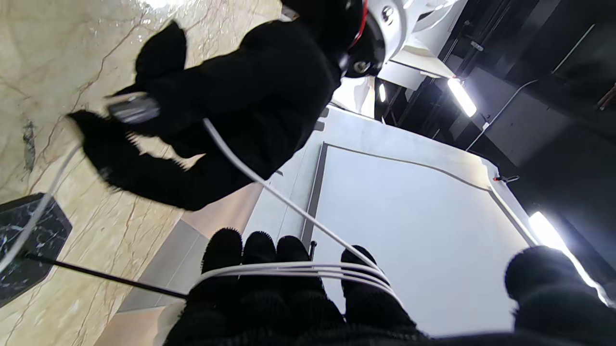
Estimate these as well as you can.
camera distance point (477,207) minus point (113,310) ... 26.3 inches
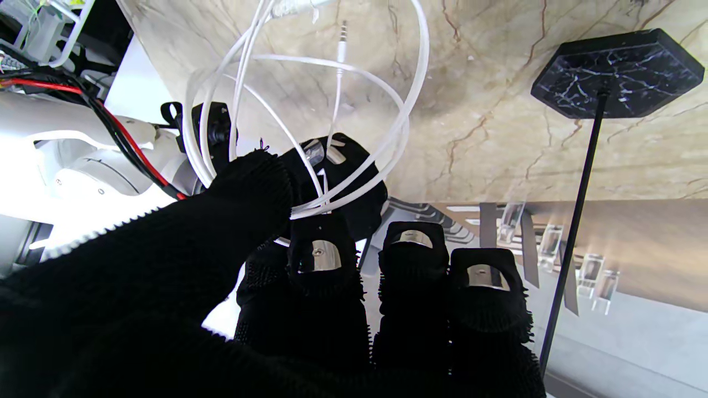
camera distance point (650,177) minus point (394,56) ... 2.2 inches
